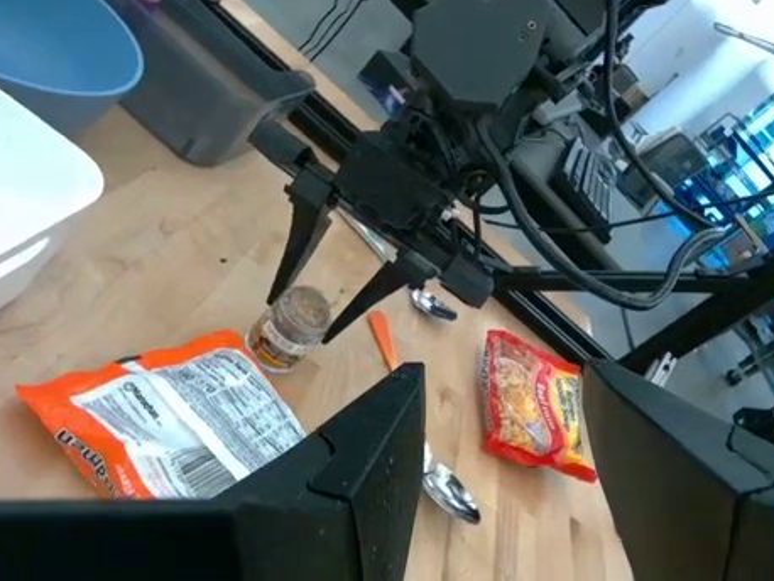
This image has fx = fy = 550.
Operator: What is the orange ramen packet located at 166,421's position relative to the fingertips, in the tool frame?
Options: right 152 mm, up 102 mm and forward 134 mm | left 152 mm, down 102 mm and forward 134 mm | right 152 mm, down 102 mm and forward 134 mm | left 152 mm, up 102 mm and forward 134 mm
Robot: left 152 mm, down 102 mm and forward 134 mm
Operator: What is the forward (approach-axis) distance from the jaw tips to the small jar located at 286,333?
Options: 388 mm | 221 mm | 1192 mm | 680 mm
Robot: 221 mm
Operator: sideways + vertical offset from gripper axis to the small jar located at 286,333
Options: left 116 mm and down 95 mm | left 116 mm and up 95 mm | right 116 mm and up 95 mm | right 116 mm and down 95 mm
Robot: left 116 mm and down 95 mm
